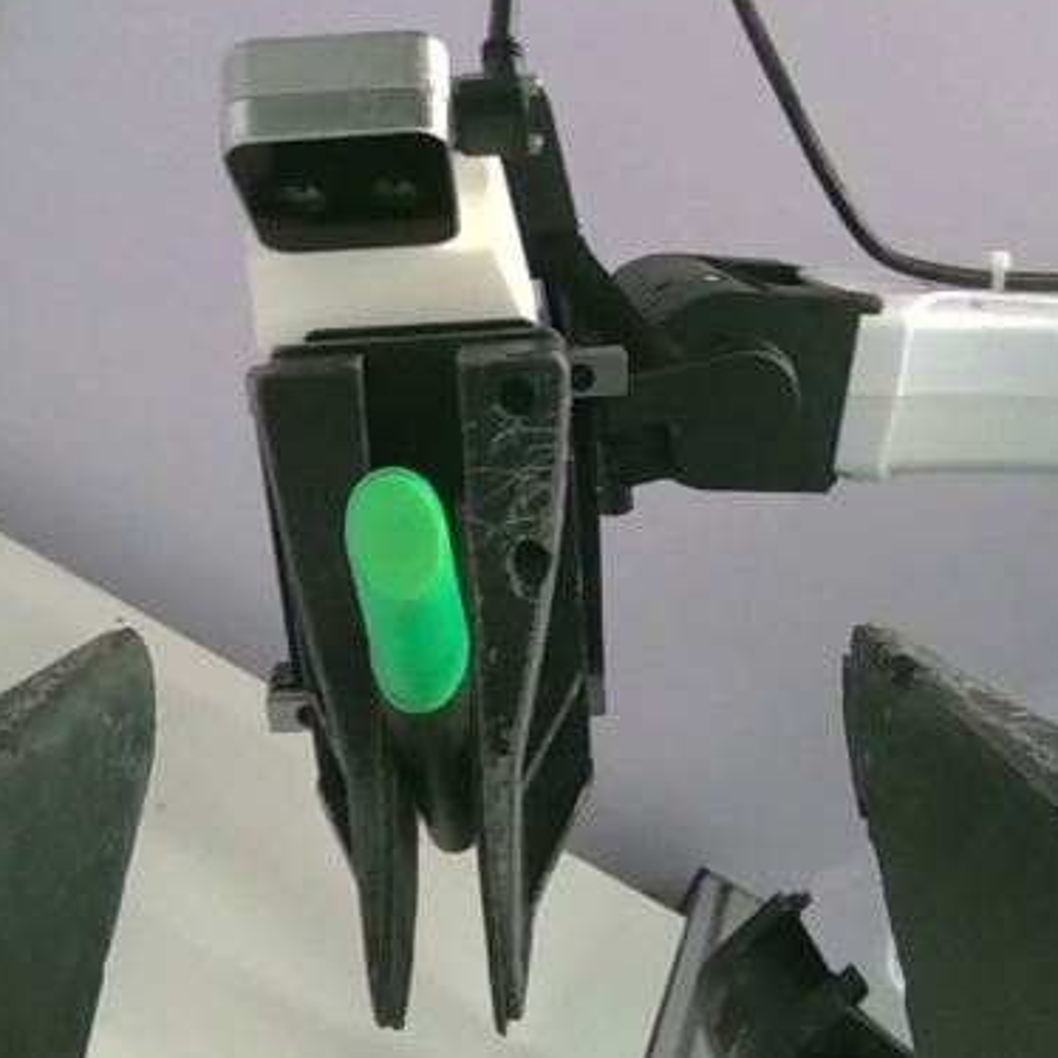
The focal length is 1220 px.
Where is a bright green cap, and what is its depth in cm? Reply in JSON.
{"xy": [403, 553], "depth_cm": 18.6}
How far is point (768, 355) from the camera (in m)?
0.330
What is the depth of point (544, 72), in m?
0.759
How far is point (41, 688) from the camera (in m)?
0.122
